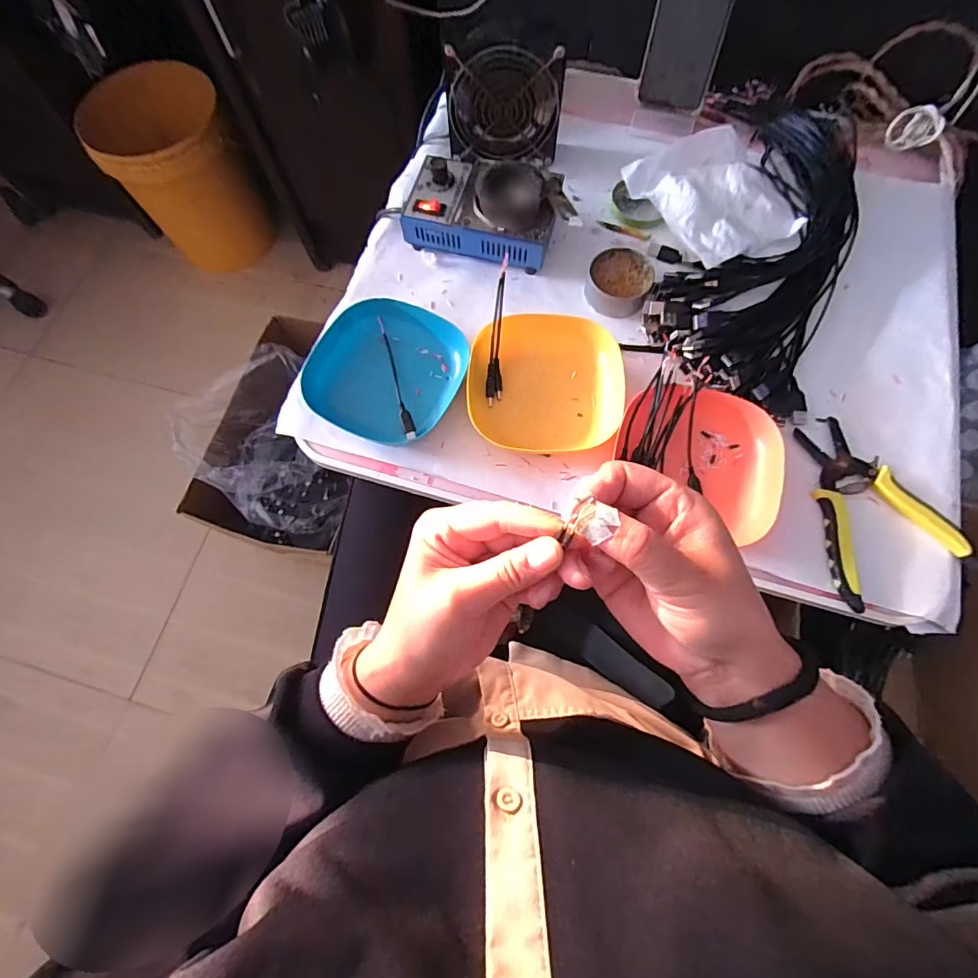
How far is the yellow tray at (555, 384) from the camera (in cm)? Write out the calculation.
Edge pixels: (466, 384), (626, 384)
Physical size across the line of sight ≈ 15.2 cm
Size in the image = 626 - 466 = 160 px
Focal length ≈ 480 px
Depth = focal length * physical size / size in the image = 480 * 15.2 / 160 = 45.6 cm
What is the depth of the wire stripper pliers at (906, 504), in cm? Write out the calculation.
Edge pixels: (793, 429), (973, 556)
Physical size across the line of sight ≈ 19.1 cm
Size in the image = sqrt((973 - 793)^2 + (556 - 429)^2) = 220 px
Depth = focal length * physical size / size in the image = 480 * 19.1 / 220 = 41.7 cm
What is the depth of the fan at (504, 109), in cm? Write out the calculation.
Edge pixels: (447, 101), (561, 101)
Physical size across the line of sight ≈ 12.1 cm
Size in the image = 561 - 447 = 114 px
Depth = focal length * physical size / size in the image = 480 * 12.1 / 114 = 50.9 cm
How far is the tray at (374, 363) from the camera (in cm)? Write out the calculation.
Edge pixels: (321, 335), (449, 407)
Physical size across the line of sight ≈ 14.1 cm
Size in the image = sqrt((449 - 321)^2 + (407 - 335)^2) = 147 px
Depth = focal length * physical size / size in the image = 480 * 14.1 / 147 = 46.0 cm
